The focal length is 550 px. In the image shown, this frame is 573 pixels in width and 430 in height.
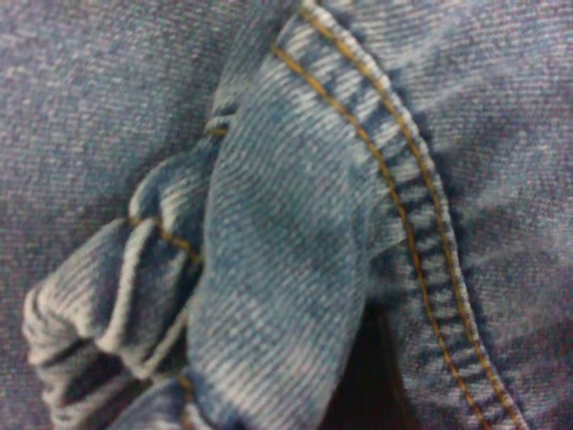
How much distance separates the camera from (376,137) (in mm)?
103

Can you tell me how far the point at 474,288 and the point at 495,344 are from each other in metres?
0.015

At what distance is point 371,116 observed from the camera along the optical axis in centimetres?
10.2

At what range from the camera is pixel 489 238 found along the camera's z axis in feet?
0.377

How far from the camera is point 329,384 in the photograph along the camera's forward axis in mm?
93

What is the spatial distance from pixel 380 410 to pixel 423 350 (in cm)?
3.9

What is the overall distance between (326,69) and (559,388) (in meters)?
0.090

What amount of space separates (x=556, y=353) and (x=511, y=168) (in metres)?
0.046

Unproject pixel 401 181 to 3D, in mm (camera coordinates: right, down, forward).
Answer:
(21, -8, 107)

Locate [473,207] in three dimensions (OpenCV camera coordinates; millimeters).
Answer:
(36, -3, 111)

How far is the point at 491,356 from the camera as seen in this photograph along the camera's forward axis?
4.78 inches

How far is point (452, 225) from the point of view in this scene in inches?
4.40

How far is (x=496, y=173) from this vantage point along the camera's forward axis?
0.363 feet

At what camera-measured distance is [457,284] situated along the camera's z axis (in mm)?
115

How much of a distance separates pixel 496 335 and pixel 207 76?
0.082 meters

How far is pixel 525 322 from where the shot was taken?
0.400 ft

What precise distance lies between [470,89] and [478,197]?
0.021 meters

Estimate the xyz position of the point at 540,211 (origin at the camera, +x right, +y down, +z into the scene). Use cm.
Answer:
(5.1, -0.2, 11.5)
